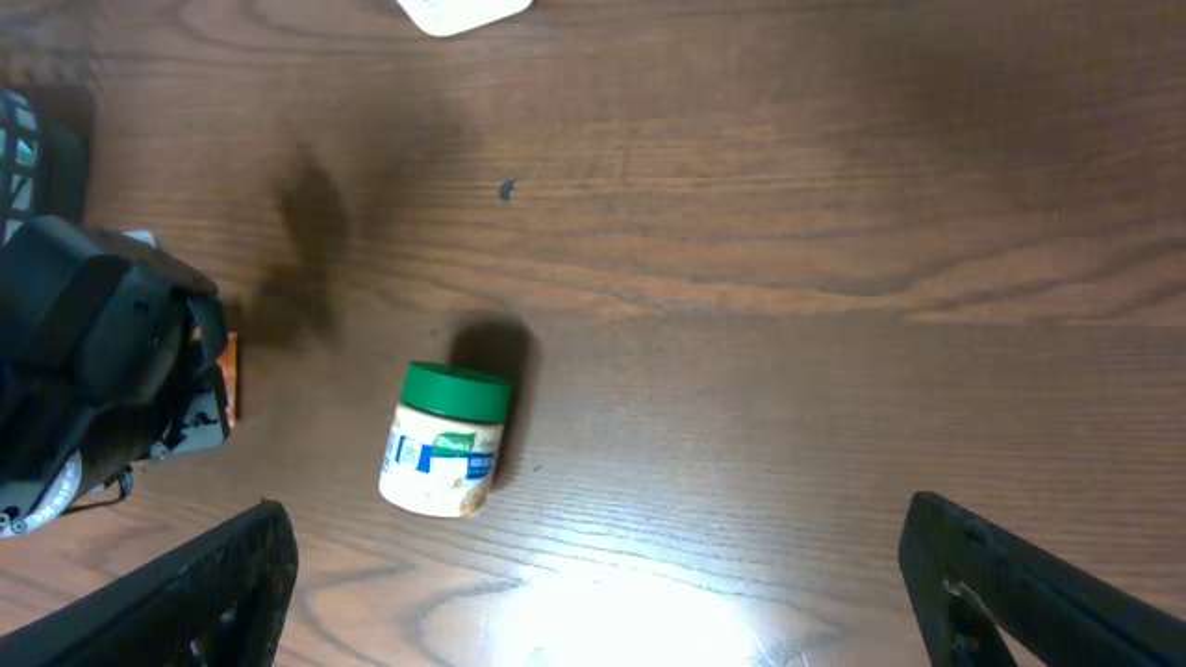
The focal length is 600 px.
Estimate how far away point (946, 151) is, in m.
0.343
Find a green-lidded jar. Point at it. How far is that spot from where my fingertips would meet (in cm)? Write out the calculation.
Where the fingertips would meet: at (585, 552), depth ≈ 9.5 cm
Green-lidded jar: at (454, 399), depth ≈ 35.0 cm
Forward = object depth - fingertip depth = 35.0 - 9.5 = 25.5 cm
Right of the fingertips ≈ -7.7 cm
Down from the fingertips ≈ 0.5 cm
Distance = √(forward² + right² + down²) = √(25.5² + (-7.7)² + 0.5²) = 26.6 cm
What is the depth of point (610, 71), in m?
0.403
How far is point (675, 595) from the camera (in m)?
0.367
